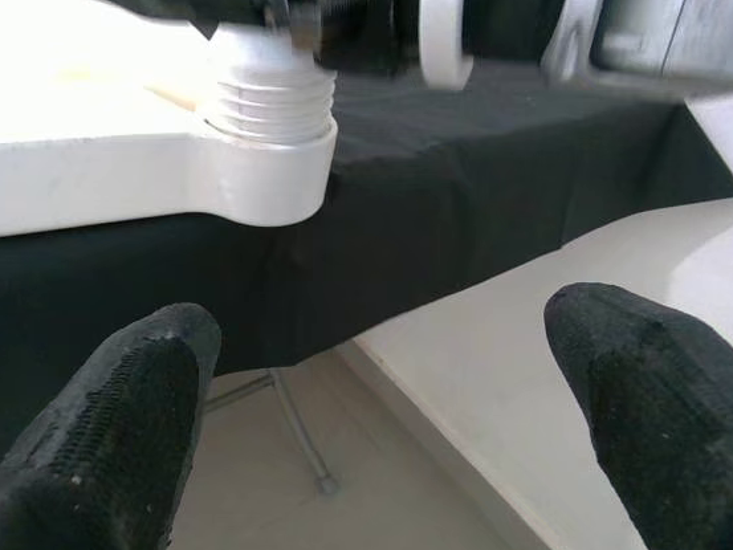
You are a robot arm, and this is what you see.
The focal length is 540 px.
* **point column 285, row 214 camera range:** 236mm
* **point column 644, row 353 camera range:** 74mm
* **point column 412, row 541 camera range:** 897mm
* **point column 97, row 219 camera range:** 215mm
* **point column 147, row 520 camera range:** 67mm
